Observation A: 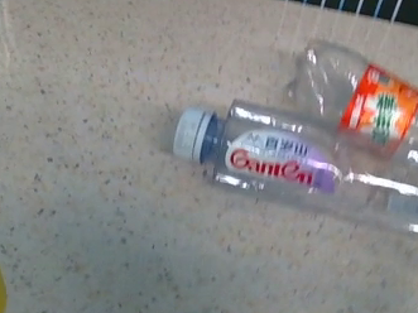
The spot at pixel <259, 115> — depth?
roughly 11.4 inches
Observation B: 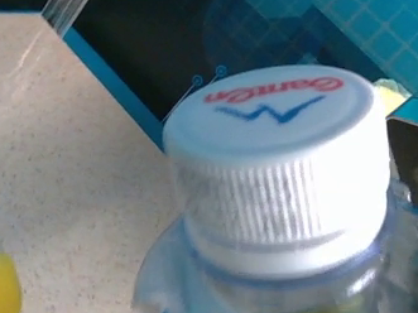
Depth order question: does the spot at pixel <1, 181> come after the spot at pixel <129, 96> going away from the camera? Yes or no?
no
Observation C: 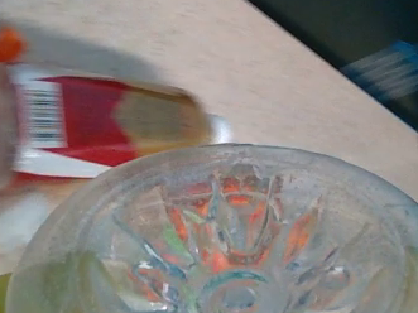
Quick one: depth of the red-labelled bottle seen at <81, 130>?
roughly 10.5 inches
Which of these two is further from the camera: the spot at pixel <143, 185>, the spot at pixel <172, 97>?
the spot at pixel <172, 97>
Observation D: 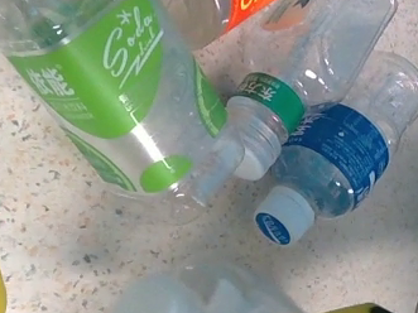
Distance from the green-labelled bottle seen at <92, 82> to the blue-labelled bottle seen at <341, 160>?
roughly 6.5 inches
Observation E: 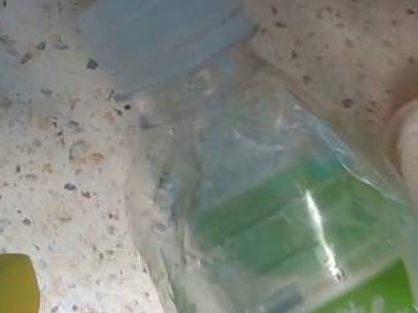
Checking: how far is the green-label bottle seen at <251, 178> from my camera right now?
roughly 3.6 inches
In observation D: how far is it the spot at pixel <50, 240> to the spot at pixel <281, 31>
roughly 6.3 inches
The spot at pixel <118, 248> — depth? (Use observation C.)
roughly 2.9 inches
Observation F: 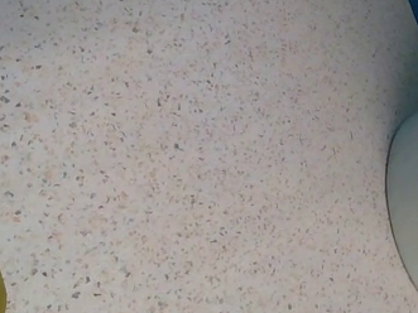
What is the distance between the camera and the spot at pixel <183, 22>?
roughly 14.1 inches
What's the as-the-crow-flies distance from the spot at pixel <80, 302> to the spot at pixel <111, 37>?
roughly 6.4 inches
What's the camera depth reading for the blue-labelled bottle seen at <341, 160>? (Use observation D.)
roughly 11.3 inches
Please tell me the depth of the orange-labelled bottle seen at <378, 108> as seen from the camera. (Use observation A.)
roughly 12.3 inches
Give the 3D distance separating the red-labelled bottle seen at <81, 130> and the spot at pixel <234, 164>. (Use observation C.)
roughly 7.8 inches
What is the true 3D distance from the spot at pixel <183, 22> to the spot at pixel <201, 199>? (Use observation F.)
roughly 5.1 inches
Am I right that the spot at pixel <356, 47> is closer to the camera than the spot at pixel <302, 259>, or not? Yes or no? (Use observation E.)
no
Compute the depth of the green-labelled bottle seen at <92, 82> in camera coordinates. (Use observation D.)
roughly 6.9 inches
